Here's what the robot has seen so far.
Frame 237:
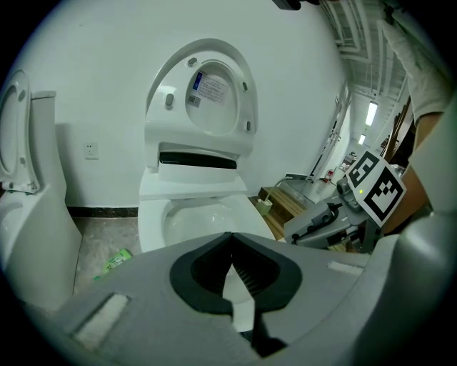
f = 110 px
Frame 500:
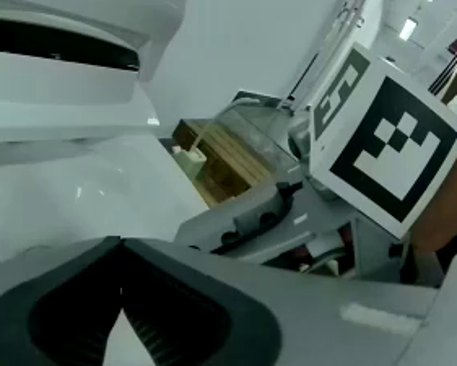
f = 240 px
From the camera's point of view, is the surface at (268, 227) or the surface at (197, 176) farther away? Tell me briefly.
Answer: The surface at (197, 176) is the more distant one.
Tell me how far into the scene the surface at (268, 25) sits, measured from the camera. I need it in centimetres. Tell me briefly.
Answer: It's 108.5 cm away.
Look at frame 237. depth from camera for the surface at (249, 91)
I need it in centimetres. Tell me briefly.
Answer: 37.2 cm, roughly.
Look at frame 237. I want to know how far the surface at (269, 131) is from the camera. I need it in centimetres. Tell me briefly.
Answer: Its depth is about 75.8 cm.
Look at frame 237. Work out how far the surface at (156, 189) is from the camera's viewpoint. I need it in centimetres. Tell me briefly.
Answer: Around 28.6 cm.
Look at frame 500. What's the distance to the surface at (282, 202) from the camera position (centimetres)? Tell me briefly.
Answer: It's 19.0 cm away.
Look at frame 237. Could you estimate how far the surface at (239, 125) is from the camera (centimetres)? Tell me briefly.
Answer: Looks like 38.2 cm.
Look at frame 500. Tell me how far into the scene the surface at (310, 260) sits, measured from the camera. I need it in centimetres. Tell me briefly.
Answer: Close to 17.2 cm.
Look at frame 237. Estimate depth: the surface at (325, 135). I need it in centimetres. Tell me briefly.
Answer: Approximately 130.9 cm.
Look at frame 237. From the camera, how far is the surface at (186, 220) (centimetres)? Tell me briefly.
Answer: It's roughly 40.9 cm from the lens.
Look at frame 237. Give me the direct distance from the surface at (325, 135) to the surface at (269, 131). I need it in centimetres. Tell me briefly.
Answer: That's roughly 138.4 cm.
